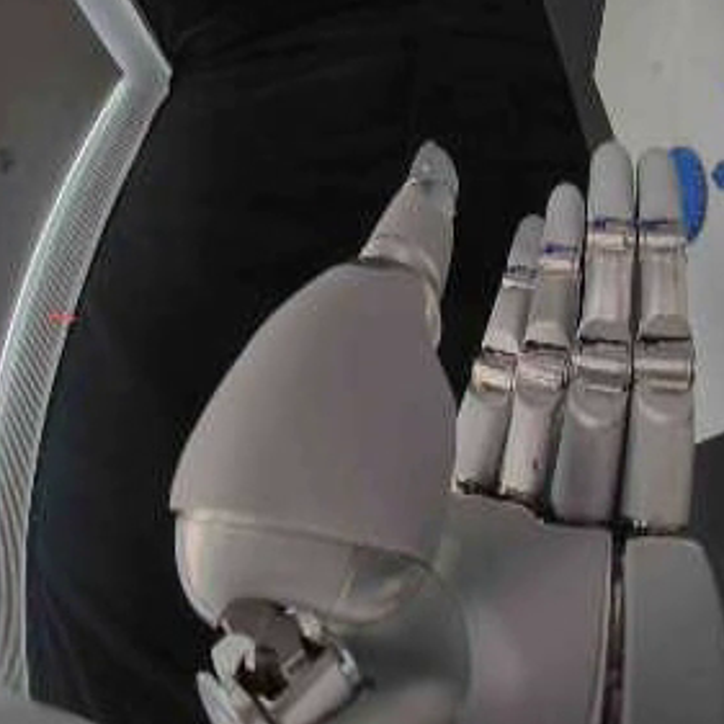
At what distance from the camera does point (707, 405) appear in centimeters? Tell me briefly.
Roughly 16.7 cm from the viewpoint.

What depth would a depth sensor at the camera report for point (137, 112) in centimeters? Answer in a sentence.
It's about 139.9 cm away.

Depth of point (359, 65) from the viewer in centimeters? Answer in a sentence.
Its depth is about 100.3 cm.

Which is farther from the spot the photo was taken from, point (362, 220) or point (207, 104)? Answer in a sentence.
Point (207, 104), it's more distant.

